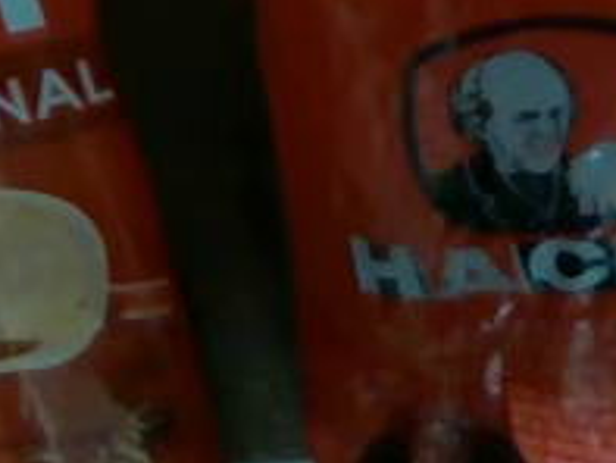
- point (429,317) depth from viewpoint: 7.9 centimetres
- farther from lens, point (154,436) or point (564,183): point (154,436)
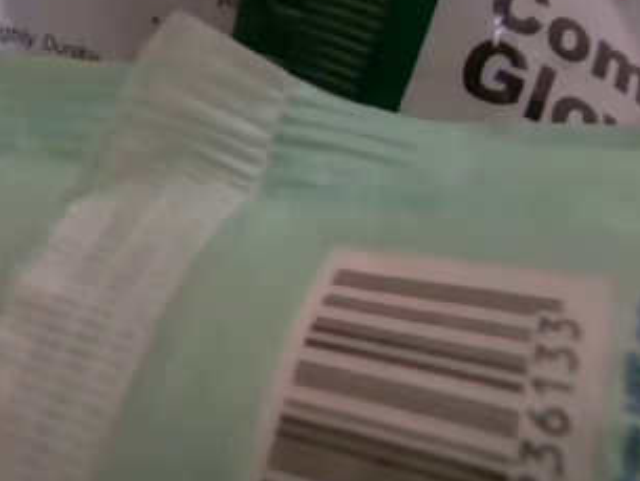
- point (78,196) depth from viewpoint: 8.4 centimetres
